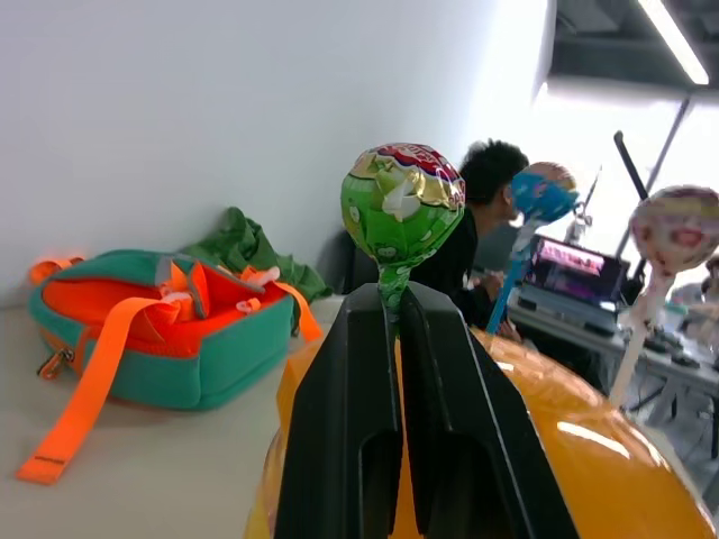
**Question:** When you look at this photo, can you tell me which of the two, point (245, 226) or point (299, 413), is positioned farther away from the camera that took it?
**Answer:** point (245, 226)

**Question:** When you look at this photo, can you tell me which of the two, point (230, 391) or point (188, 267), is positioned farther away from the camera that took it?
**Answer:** point (188, 267)

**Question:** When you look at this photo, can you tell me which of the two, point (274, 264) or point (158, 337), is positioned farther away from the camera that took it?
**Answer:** point (274, 264)

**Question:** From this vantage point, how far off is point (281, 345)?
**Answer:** roughly 508 mm

